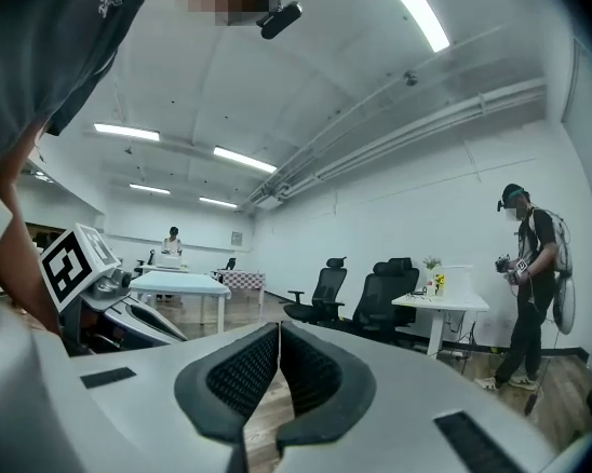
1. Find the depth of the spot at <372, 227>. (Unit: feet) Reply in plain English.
Looking through the camera, the spot at <372, 227> is about 8.2 feet away.
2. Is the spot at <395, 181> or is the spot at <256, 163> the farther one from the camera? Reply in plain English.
Of the spot at <395, 181> and the spot at <256, 163>, the one sitting further away is the spot at <256, 163>.
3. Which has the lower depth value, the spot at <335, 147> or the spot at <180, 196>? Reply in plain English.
In the depth comparison of the spot at <335, 147> and the spot at <180, 196>, the closer one is the spot at <335, 147>.
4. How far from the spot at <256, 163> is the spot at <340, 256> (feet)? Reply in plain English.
The spot at <340, 256> and the spot at <256, 163> are 8.7 feet apart.
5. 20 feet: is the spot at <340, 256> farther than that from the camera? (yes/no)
no
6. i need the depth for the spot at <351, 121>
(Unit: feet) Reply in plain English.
Relative to the camera, the spot at <351, 121> sits at a depth of 7.7 feet.
